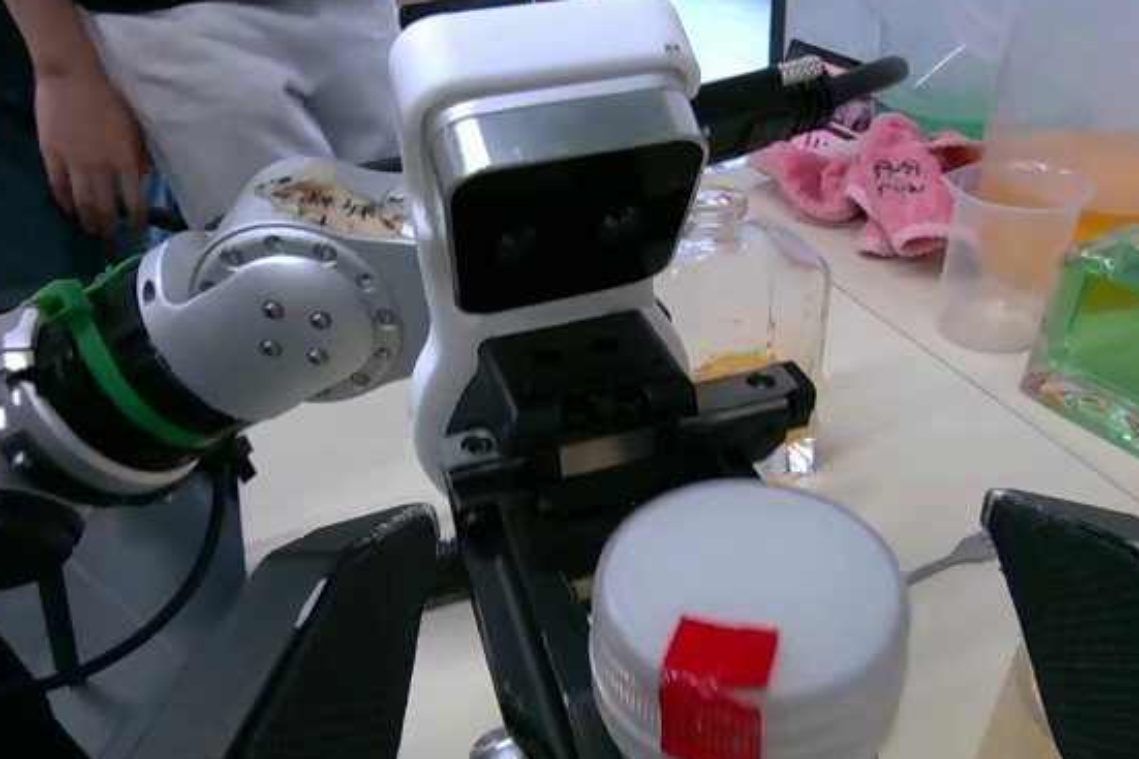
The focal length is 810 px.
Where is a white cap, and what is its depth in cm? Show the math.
Location: (761, 555)
Edge pixels: (591, 619), (906, 664)
Span in the image = sqrt((906 - 591)**2 + (664 - 619)**2) = 318 px
Real span ~ 3.6 cm
Depth = focal length * real span / span in the image = 810 * 3.6 / 318 = 9.2 cm
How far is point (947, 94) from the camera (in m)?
0.612
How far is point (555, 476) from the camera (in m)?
0.148
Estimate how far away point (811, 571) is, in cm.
9.2
